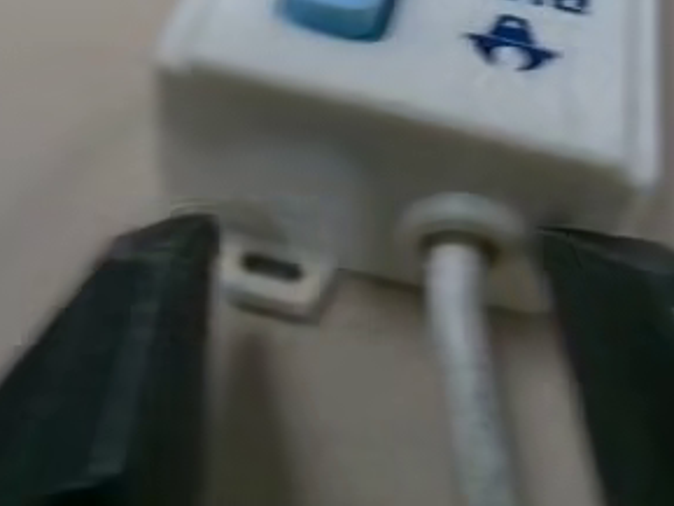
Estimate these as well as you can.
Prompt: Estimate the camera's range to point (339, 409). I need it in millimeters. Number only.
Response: 122

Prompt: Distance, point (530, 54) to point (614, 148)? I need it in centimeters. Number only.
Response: 1.5

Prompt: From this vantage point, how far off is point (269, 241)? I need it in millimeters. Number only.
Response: 119

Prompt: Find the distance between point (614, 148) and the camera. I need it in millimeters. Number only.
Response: 102

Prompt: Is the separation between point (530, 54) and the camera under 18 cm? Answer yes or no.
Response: Yes.

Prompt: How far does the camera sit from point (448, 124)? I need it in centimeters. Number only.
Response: 10.0

